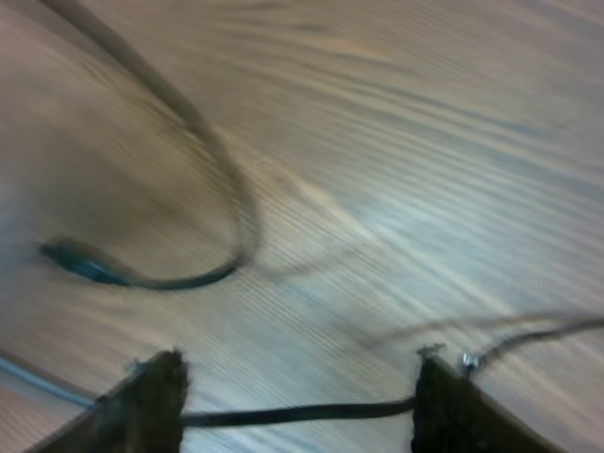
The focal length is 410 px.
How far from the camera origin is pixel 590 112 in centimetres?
29.1

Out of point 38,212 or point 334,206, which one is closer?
point 334,206

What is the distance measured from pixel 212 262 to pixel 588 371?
0.280 meters

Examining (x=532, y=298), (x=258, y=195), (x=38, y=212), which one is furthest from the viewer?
(x=38, y=212)

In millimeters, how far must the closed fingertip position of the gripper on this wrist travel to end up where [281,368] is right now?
226

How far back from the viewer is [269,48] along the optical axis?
34.2 centimetres

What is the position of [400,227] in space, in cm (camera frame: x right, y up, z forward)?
(7.4, 0.0, 30.5)

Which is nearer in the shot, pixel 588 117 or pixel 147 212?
pixel 588 117

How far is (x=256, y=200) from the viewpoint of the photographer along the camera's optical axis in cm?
32.8

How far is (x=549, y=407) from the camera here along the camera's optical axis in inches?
10.75

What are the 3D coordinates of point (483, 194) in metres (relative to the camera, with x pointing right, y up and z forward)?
(0.134, 0.024, 0.297)

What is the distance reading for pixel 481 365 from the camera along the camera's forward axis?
28.4 centimetres

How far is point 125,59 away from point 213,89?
9.2 cm

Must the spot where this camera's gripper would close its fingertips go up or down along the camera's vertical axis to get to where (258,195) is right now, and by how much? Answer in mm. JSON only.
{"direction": "up", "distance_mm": 59}

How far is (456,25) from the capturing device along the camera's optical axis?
1.038ft

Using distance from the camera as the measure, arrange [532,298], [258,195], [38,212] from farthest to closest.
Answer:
1. [38,212]
2. [258,195]
3. [532,298]

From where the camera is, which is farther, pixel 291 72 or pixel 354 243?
pixel 291 72

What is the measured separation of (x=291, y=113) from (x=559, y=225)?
0.711ft

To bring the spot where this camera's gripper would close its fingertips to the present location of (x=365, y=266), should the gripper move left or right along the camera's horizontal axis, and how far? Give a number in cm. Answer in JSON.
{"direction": "right", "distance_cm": 4.7}

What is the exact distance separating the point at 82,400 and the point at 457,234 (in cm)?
32.6

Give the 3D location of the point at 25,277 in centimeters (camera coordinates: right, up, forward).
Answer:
(-24.1, -4.5, 35.7)

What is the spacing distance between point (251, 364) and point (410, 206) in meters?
0.170

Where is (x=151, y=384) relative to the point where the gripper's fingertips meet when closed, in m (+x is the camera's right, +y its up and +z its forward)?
(-0.028, 0.006, -0.021)

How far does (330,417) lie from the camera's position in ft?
0.977

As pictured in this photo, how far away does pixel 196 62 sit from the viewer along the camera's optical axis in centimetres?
35.3

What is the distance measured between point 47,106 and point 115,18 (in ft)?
0.336

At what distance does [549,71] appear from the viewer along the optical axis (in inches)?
11.80
